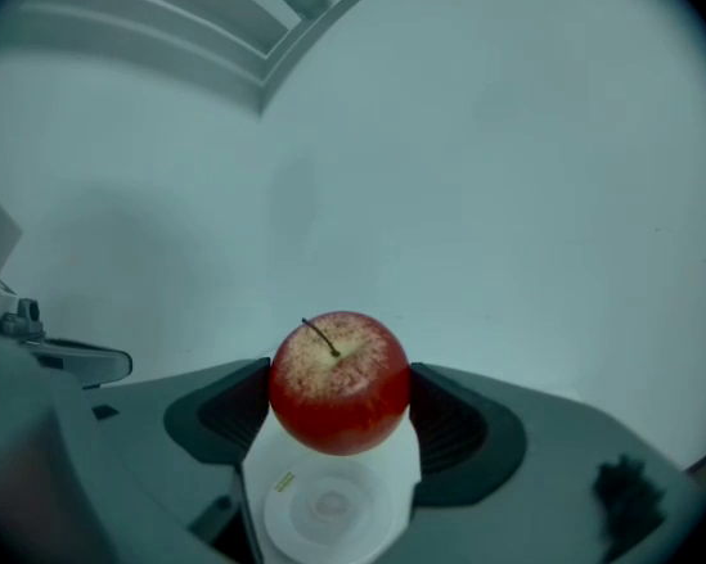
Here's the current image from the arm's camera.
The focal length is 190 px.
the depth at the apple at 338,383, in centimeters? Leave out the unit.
8

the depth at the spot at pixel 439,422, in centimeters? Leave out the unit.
7

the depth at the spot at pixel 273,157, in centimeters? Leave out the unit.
49

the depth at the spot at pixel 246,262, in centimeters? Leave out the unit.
53

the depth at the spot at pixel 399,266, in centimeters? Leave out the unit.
38

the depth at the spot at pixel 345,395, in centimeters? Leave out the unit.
7

